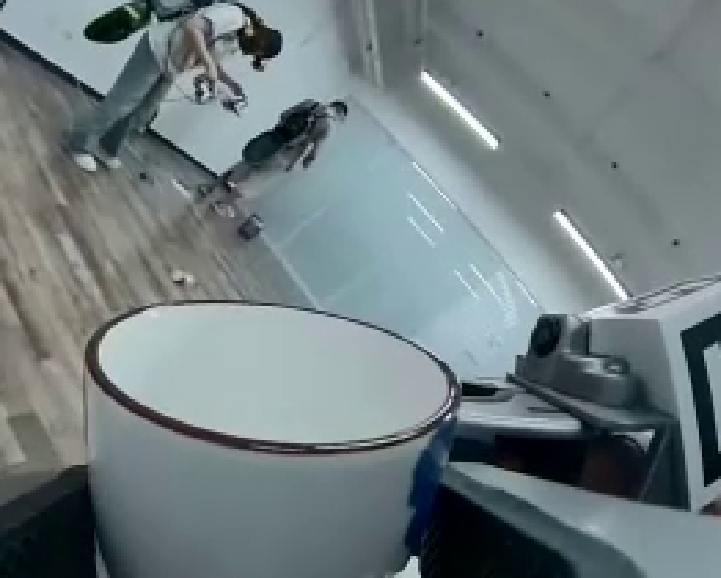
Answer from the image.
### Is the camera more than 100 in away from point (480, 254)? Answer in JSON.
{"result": true}

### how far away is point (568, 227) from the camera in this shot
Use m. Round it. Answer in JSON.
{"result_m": 4.36}

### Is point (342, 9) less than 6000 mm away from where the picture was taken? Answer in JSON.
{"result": true}

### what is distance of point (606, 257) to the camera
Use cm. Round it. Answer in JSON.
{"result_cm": 428}

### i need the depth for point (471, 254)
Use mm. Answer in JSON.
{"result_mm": 5523}

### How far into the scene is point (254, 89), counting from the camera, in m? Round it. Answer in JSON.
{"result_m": 4.52}

